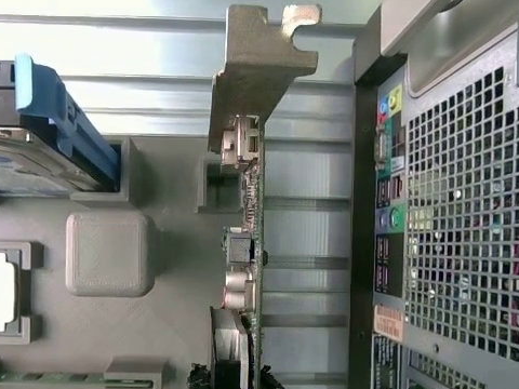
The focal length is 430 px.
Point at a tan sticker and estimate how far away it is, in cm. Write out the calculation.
Location: (388, 320)
Edges: (388, 308), (388, 337)
Span in pixels = 337 − 308 = 29 px
Actual span ≈ 1.7 cm
Depth = focal length × actual span ÷ span in pixels = 430 × 1.7 ÷ 29 = 25.2 cm
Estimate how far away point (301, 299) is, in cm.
29.1
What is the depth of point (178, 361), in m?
0.283
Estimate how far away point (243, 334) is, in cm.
13.3
